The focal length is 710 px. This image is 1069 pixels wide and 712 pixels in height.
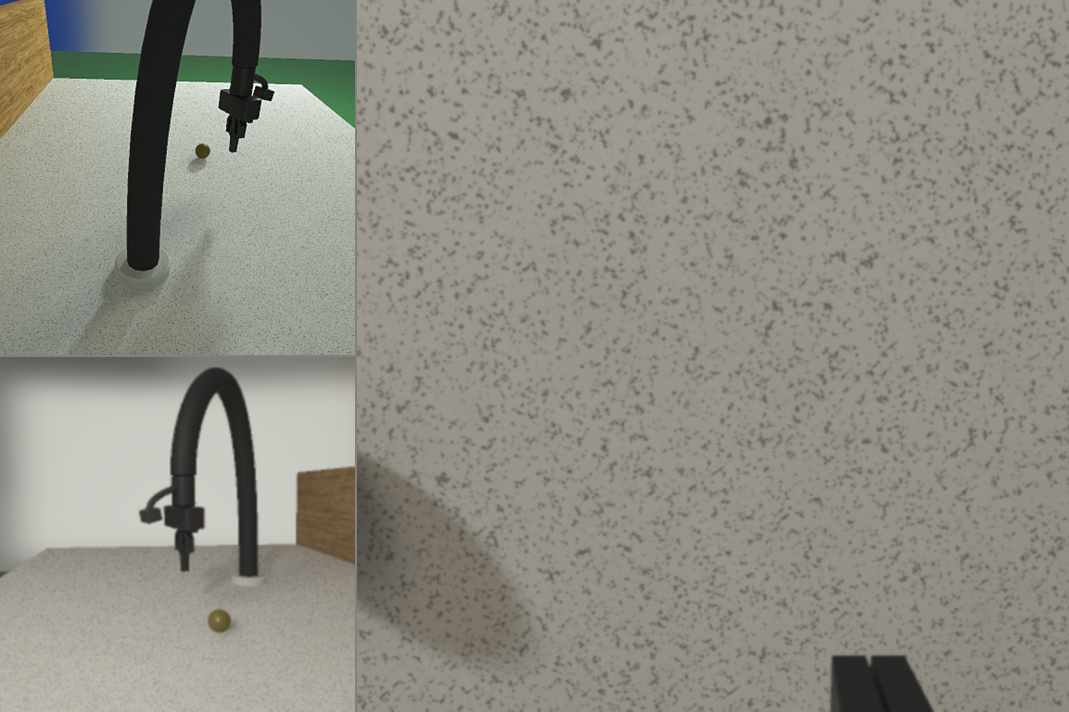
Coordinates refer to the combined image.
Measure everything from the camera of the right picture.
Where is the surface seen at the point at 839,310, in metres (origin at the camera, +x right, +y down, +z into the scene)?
(0.034, -0.012, 0.188)

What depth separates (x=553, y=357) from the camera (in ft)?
0.619

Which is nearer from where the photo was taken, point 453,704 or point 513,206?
point 513,206

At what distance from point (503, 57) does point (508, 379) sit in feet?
0.263

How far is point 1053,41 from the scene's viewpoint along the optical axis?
17.4 cm

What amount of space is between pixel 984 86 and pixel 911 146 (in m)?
0.022

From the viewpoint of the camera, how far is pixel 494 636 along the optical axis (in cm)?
20.8

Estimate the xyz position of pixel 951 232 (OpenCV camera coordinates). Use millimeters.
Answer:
(62, -32, 184)

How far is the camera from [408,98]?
6.77 inches

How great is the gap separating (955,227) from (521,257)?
0.112m

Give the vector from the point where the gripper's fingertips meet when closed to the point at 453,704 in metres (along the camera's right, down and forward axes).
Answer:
(-0.104, 0.050, 0.095)

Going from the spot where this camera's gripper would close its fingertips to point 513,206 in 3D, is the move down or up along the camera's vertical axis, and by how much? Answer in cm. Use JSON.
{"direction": "up", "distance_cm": 9.3}

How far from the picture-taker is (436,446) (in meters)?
0.194

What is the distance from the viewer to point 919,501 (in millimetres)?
202

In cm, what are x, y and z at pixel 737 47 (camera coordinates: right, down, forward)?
(0.6, -7.4, 17.2)

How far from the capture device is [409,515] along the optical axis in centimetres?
19.8

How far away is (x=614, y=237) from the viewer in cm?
18.2

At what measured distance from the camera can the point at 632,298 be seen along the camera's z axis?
18.6cm

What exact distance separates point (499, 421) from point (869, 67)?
0.432 feet

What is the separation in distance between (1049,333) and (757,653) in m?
0.124
